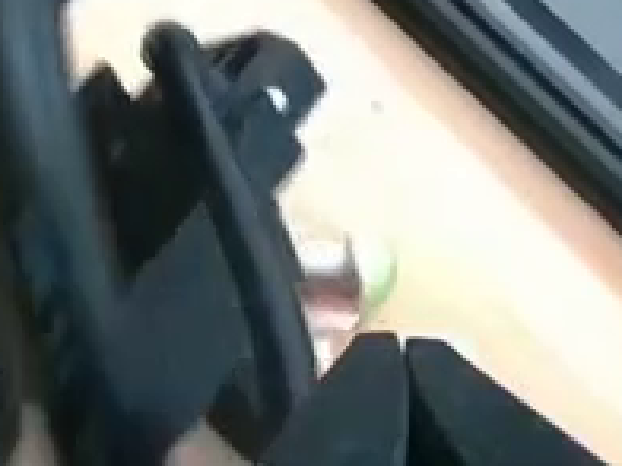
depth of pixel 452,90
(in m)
0.380
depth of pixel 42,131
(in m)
0.099
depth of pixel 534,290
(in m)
0.352
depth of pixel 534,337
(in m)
0.343
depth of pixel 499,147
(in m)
0.375
